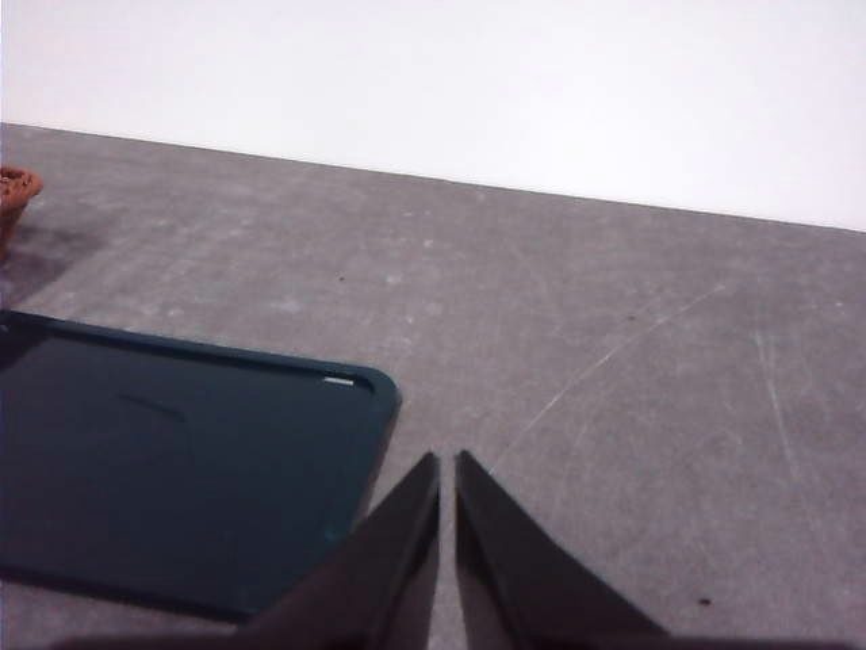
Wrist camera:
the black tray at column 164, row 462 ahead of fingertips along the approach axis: 143 millimeters
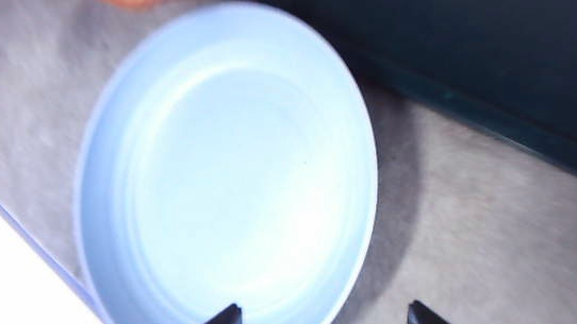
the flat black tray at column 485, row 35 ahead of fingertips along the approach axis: 123 millimeters
